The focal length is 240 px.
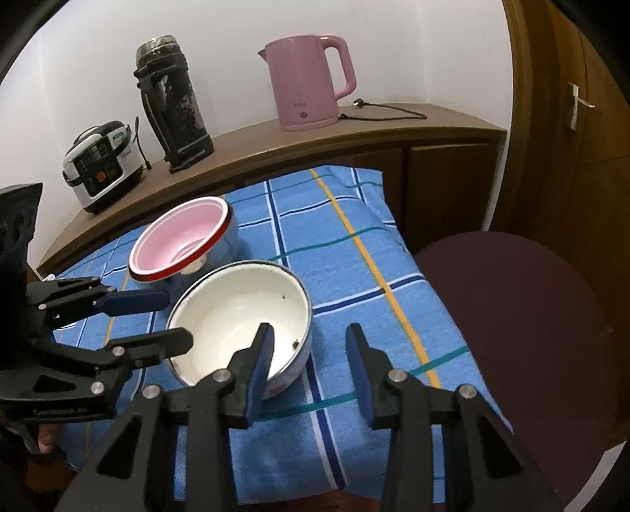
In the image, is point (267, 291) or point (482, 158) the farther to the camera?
point (482, 158)

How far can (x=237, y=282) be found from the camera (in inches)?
7.30

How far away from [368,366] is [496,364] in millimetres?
284

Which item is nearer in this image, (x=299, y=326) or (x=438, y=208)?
(x=299, y=326)

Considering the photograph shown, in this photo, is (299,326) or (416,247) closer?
(299,326)

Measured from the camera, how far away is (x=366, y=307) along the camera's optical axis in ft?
0.619

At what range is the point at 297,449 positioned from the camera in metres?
0.119

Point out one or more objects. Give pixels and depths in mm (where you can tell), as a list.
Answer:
- wooden counter (354, 136): 398 mm
- dark round chair (524, 315)

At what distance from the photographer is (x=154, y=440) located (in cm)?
4.6

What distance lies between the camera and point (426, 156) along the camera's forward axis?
17.05 inches

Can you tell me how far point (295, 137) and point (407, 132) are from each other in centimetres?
22.9

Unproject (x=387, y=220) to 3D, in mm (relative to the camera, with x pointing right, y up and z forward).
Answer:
(122, 75, 352)

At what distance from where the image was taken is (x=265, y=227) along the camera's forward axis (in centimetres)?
29.7

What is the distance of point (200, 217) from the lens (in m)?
0.254

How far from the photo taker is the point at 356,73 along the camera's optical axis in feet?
1.960

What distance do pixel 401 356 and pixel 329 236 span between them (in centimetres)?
15.1

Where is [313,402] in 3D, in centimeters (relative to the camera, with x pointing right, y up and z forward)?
(0.3, -8.7, 14.1)

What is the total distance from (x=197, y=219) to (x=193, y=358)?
0.542 ft
